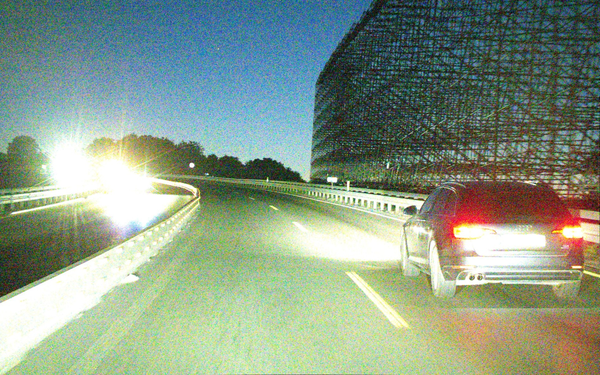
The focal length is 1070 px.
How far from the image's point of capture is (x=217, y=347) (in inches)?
369

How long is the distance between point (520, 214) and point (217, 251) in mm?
10319

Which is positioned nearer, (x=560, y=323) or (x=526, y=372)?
(x=526, y=372)

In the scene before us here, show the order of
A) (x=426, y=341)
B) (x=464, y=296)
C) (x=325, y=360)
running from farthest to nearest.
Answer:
(x=464, y=296) > (x=426, y=341) > (x=325, y=360)

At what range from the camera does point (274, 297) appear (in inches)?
517

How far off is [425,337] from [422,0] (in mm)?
57677

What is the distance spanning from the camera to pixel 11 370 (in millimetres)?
8099

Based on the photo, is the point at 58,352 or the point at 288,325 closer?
the point at 58,352

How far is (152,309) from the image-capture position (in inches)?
472

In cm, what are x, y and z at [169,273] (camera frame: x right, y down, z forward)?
(-195, 135, 1626)

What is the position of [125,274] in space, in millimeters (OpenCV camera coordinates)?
(-2342, 1221, 14564)

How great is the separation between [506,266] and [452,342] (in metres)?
1.79

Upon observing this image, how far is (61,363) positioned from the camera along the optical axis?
870 centimetres

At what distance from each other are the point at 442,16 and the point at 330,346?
5045 cm

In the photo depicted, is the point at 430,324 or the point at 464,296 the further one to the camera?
the point at 464,296

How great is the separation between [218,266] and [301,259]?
6.77 feet

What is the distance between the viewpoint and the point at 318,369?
27.3 ft

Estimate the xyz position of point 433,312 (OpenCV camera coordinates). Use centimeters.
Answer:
(151, 142, 1196)

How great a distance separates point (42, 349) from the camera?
918 centimetres

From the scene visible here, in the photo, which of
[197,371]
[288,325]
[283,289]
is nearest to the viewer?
[197,371]

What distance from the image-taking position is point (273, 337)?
9965mm

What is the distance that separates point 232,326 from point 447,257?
3.29 meters

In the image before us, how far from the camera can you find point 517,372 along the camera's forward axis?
27.6ft
